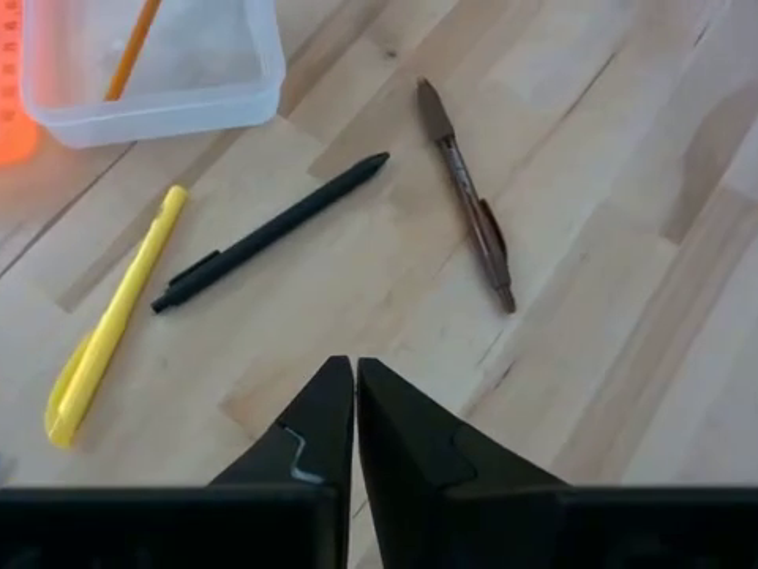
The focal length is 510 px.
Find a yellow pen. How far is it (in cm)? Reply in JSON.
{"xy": [71, 395], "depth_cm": 22.8}
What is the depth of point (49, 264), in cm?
26.0
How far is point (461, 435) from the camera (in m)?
0.070
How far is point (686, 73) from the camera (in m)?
0.296
